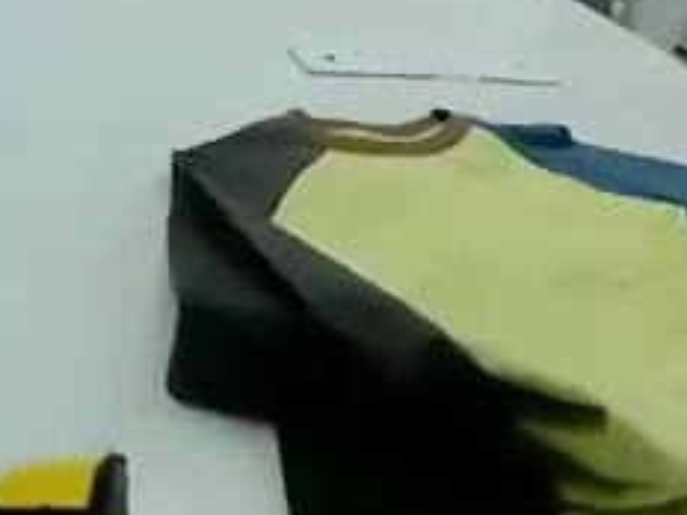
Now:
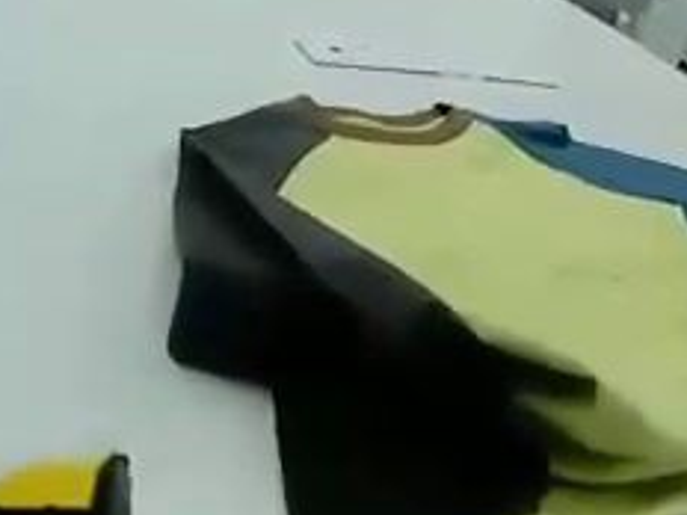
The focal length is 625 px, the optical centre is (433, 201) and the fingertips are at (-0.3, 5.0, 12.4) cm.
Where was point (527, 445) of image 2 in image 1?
[534, 467]
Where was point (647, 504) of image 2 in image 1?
out of view
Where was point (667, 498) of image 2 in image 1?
out of view
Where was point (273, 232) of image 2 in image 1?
[268, 265]
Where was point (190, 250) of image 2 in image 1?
[186, 282]
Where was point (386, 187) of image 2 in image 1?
[384, 203]
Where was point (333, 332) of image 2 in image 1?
[334, 369]
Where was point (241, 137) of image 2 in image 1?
[235, 156]
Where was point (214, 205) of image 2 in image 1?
[208, 235]
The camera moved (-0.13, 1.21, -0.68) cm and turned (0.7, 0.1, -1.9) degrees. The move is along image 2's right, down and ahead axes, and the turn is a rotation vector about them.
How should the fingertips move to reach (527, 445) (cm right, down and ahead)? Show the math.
Same point in image 1: (534, 467)
Lens distortion: too large to triangulate
Depth by eye ≈ 21.0 cm
Right of the camera ≈ 3.3 cm
Down from the camera ≈ 8.8 cm
Offset = (right, down, depth) − fingertips = (3.3, 8.8, 21.0) − (-0.3, 5.0, 12.4) = (3.6, 3.8, 8.6) cm
Between the fingers? no
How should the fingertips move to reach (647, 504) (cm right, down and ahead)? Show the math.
Same point in image 1: out of view, so can't triangulate
Depth by eye ≈ 19.6 cm
Right of the camera ≈ 7.7 cm
Down from the camera ≈ 10.9 cm
Offset = (right, down, depth) − fingertips = (7.7, 10.9, 19.6) − (-0.3, 5.0, 12.4) = (8.0, 5.9, 7.2) cm
Between the fingers? no
